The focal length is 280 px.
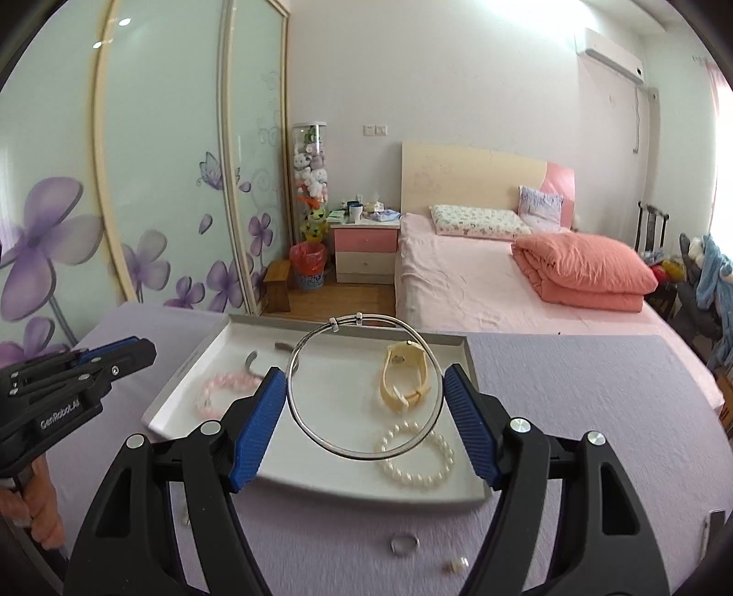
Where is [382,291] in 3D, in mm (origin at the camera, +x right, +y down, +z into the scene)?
(118, -41, 1961)

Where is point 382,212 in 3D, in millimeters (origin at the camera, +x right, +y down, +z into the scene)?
(119, -612, 1970)

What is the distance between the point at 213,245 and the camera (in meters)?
1.242

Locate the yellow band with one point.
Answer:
(404,376)

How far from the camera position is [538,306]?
1008 millimetres

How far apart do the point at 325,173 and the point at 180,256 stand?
125.1 cm

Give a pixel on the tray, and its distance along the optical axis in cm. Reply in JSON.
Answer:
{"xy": [183, 390], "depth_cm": 27.1}

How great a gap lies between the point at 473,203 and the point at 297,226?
144.5 centimetres

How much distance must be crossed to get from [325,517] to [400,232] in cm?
177.6

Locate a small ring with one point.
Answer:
(404, 544)

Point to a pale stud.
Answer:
(455,565)

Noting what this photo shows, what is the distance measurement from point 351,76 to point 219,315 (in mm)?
2087

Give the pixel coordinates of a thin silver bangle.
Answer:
[315, 433]

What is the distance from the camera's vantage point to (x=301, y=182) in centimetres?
188.9

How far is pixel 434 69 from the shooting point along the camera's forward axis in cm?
155.7

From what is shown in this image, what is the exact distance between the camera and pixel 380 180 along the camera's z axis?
2.037 m

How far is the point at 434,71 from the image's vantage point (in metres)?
1.562

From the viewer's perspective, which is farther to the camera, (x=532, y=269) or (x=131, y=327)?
(x=532, y=269)

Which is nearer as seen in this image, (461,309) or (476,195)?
(461,309)

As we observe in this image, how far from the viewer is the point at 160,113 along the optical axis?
68.9cm

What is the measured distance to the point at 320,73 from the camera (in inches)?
64.40

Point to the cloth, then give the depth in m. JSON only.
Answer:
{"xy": [594, 412], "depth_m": 0.238}
